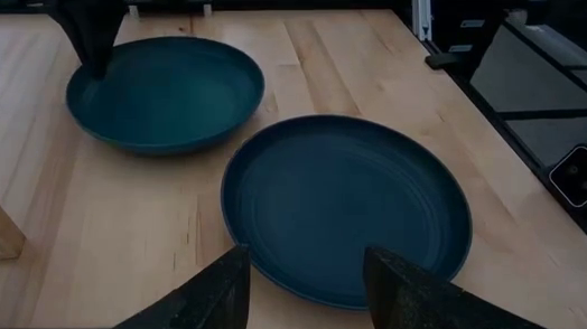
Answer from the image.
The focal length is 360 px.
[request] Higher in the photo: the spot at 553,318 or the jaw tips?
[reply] The jaw tips.
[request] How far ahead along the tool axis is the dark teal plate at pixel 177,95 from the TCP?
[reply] Around 31.9 centimetres.
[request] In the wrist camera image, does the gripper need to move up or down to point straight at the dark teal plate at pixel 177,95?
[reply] Up.
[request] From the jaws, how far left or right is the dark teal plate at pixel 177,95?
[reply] Left by 12.5 centimetres.
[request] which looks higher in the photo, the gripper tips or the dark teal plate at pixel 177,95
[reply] The dark teal plate at pixel 177,95.
